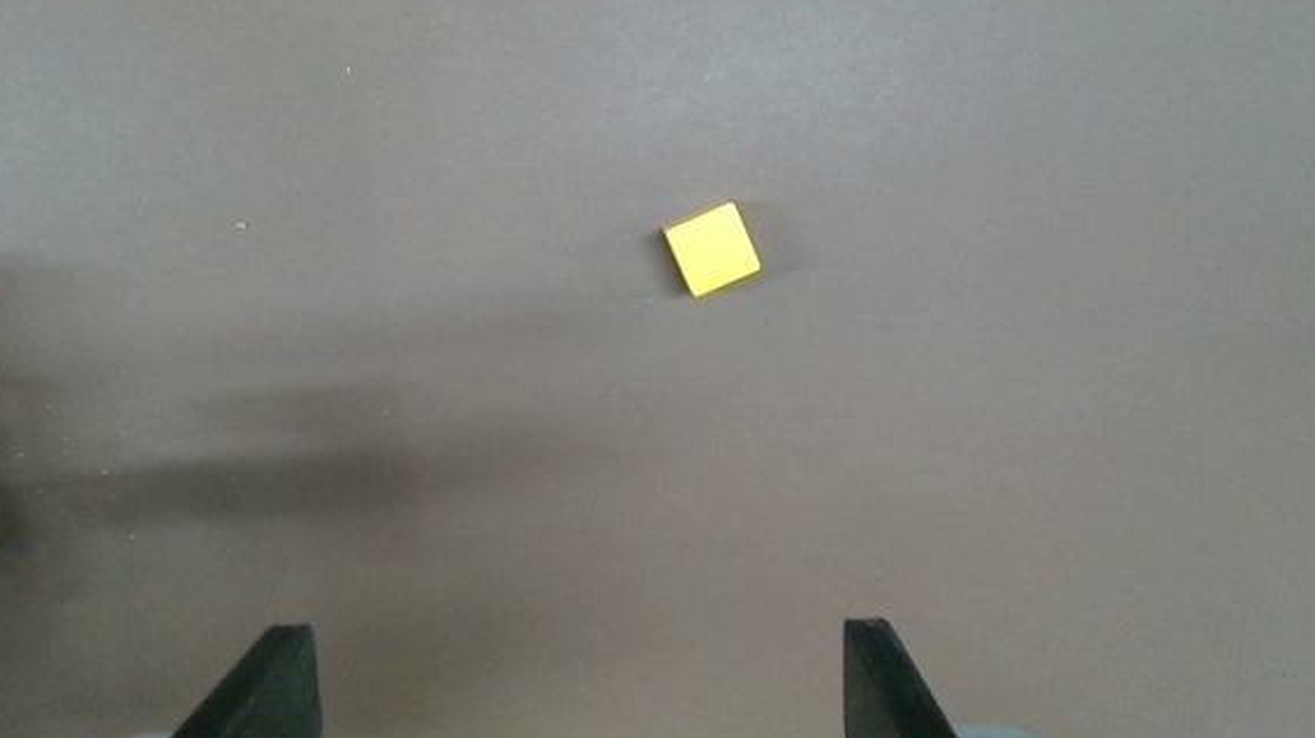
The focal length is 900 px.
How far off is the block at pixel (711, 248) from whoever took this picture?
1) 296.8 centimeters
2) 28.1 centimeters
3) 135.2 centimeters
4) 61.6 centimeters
4
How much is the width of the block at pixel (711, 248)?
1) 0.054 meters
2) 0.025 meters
1
